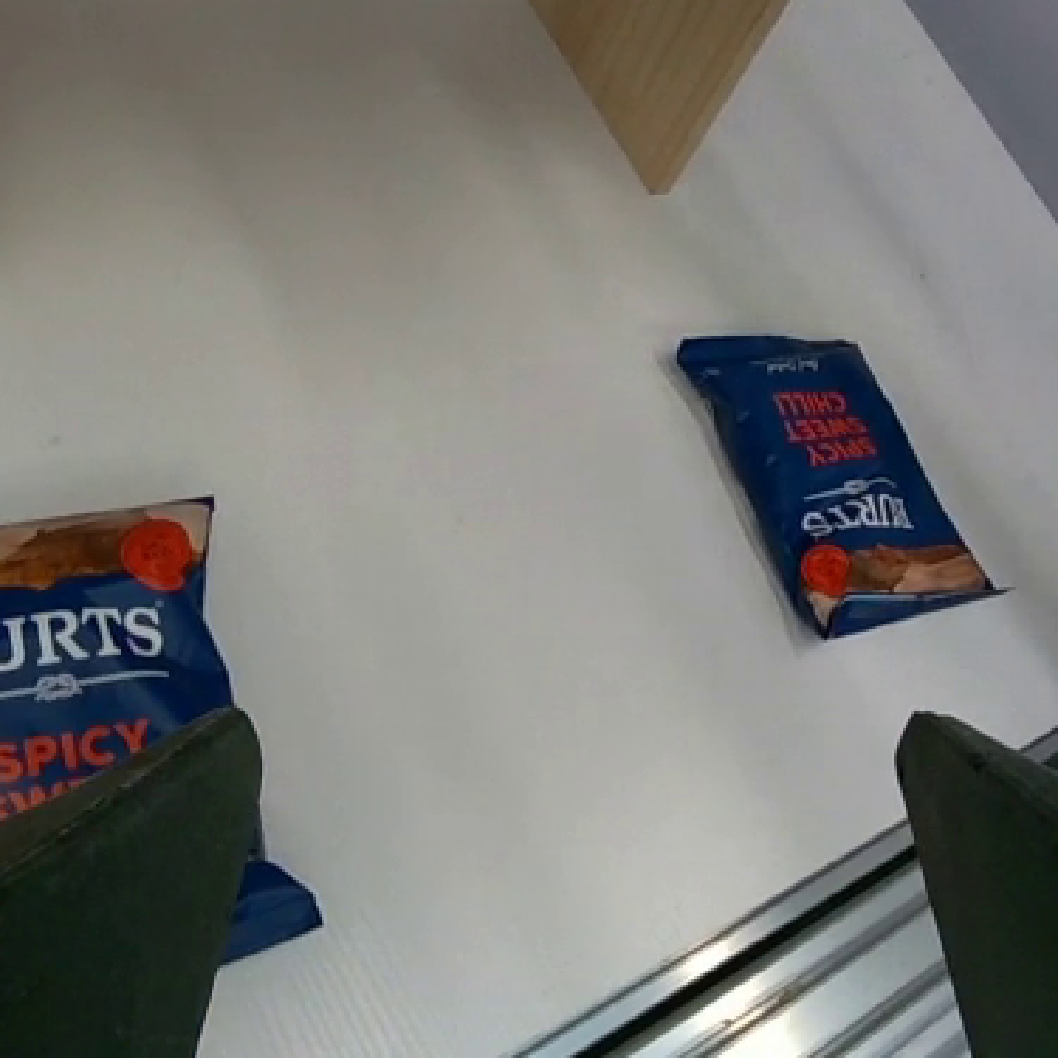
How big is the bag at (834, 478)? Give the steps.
Actual span: about 17.5 cm
Opposite edges: (764, 337), (904, 617)
Span in pixels = sqrt((904 - 764)^2 + (617 - 337)^2) = 313 px
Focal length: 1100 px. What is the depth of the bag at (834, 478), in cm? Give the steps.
Distance = focal length * actual span / span in pixels = 1100 * 17.5 / 313 = 61.5 cm
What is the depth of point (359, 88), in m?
0.598
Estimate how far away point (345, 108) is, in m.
0.588
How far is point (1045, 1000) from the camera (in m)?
0.105
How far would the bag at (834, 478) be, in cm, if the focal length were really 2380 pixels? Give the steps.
Distance = focal length * actual span / span in pixels = 2380 * 17.5 / 313 = 133.1 cm
